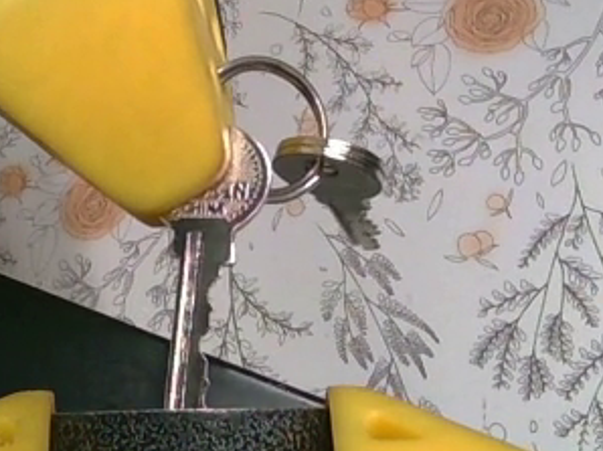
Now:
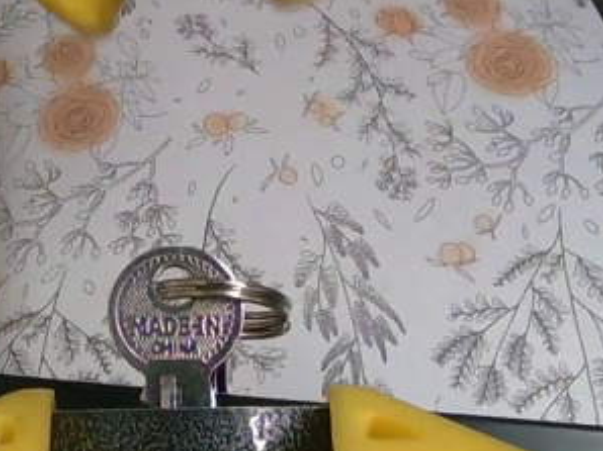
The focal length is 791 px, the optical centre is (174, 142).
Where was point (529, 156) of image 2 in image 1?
[530, 115]
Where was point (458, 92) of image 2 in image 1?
[444, 65]
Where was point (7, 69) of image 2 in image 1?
[23, 173]
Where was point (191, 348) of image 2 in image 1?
moved
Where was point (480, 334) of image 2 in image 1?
[514, 324]
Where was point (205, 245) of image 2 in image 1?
[232, 301]
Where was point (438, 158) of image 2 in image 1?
[437, 145]
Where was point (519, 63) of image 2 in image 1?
[501, 13]
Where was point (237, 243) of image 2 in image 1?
[262, 291]
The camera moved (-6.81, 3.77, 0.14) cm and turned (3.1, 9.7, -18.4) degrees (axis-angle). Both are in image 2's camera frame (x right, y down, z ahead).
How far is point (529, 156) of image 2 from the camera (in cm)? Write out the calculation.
Match in image 1: (530, 115)
Lens distortion: small
With the camera's turn undone = (530, 115) rotated by (-3.1, -9.7, 18.4) degrees = (366, 244)
Disparity in x = 366 - 529 = -163 px
Pixels from centre = 366 - 174 = 192 px
Depth = (focal length * move right - pixels from centre * move ahead) / disparity = (791 * (-6.81) - 192 * 0.14) / (-163) = (-5386.71 - 26.88) / (-163) = -5413.59 / (-163) = 33.2 cm
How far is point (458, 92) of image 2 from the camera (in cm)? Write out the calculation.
Match in image 1: (444, 65)
Lens distortion: small
With the camera's turn undone = (444, 65) rotated by (-3.1, -9.7, 18.4) degrees = (306, 174)
Disparity in x = 306 - 458 = -152 px
Pixels from centre = 306 - 174 = 132 px
Depth = (focal length * move right - pixels from centre * move ahead) / disparity = (791 * (-6.81) - 132 * 0.14) / (-152) = (-5386.71 - 18.48) / (-152) = -5405.19 / (-152) = 35.6 cm
